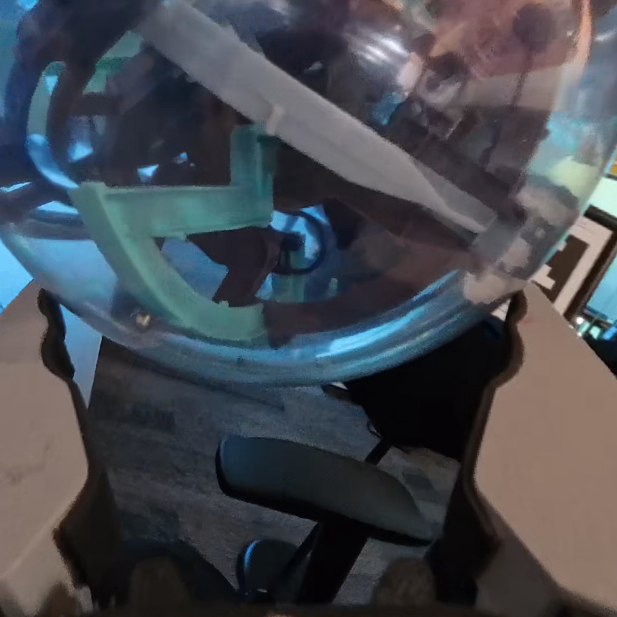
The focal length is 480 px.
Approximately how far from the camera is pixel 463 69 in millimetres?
82

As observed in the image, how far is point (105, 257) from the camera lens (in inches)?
3.69

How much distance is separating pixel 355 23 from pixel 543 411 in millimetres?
70

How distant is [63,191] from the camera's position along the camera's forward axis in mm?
87

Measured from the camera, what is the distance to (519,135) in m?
0.090

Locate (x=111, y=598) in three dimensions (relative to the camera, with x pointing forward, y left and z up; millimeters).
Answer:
(360, 152, -221)

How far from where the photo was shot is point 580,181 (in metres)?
0.099

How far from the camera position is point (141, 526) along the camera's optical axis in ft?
3.829

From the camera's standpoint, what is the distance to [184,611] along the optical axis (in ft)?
0.171

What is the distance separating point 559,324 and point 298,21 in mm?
80

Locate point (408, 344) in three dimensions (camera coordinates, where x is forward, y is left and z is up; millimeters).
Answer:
(113, -23, -8)

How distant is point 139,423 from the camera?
1.485 m

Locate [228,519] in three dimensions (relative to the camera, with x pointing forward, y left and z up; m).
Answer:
(1.331, 0.228, -0.587)

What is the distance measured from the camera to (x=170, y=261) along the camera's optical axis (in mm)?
94
